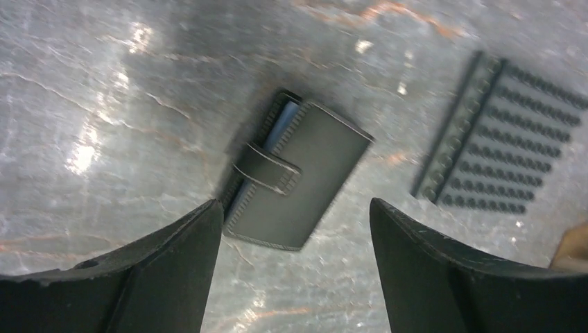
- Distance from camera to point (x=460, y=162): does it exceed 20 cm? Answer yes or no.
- Yes
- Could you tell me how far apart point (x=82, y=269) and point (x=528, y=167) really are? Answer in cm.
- 34.4 cm
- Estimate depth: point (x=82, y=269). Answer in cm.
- 6.9 cm
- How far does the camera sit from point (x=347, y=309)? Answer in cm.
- 31.2 cm
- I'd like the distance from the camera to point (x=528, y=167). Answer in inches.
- 11.1 in
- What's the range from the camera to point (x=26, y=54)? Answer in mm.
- 141 mm
